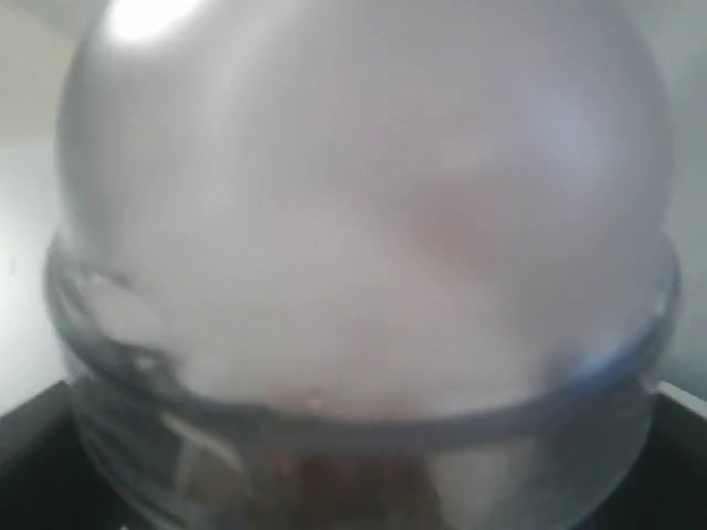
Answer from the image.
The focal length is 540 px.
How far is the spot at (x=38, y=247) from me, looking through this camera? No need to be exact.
About 0.65 m from the camera.
